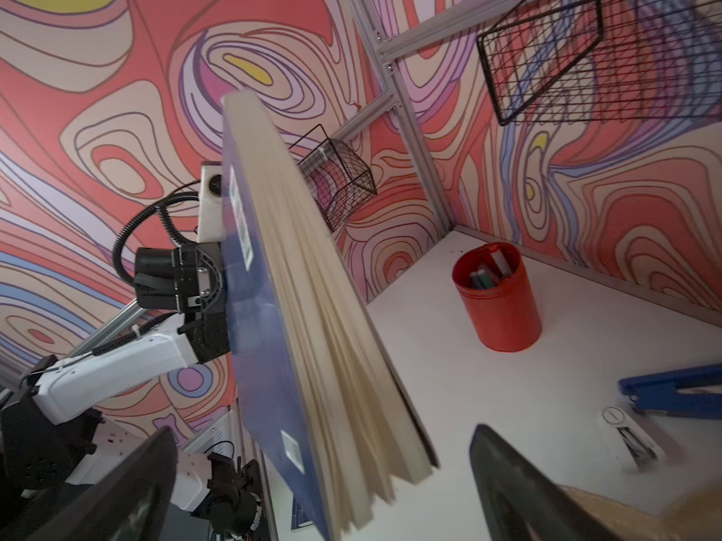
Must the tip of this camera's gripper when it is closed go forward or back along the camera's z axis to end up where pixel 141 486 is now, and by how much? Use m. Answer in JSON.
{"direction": "back", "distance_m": 0.023}

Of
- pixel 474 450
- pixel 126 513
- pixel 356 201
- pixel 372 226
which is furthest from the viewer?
pixel 372 226

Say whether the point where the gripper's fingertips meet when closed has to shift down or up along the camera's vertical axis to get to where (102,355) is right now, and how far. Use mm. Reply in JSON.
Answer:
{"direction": "down", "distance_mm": 49}

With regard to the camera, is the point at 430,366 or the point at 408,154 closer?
the point at 430,366

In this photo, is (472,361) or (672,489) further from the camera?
(472,361)

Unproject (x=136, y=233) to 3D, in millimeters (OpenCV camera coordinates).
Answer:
(-475, -72, 588)

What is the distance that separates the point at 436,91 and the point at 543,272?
1.373ft

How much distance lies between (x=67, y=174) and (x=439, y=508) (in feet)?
2.72

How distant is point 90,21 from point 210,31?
0.632 feet

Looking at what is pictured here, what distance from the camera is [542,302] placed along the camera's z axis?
619mm

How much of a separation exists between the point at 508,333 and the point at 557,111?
34.0 centimetres

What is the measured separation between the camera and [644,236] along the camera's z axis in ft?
1.74

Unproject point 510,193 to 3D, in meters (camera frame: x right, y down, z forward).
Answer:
(0.315, -0.154, 0.694)

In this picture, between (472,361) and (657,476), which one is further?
(472,361)

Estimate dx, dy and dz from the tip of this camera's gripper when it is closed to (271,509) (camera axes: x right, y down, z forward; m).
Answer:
(-0.162, 0.379, 0.472)

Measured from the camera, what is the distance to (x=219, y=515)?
1.597ft

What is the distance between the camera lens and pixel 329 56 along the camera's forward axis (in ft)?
2.14

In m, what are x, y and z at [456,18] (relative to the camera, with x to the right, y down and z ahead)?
(0.148, -0.374, 0.502)

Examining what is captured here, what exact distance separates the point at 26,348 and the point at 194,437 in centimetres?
44.7

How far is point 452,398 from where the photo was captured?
22.16 inches

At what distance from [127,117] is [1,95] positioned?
18.1 cm

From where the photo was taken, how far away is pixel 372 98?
0.73m

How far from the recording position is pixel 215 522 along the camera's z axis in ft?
1.60

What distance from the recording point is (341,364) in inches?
3.84

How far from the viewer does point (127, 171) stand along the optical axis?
0.55m

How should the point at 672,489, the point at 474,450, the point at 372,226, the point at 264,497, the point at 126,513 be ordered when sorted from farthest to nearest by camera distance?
the point at 372,226
the point at 264,497
the point at 672,489
the point at 474,450
the point at 126,513

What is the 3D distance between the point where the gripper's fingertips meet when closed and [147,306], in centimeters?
35.5
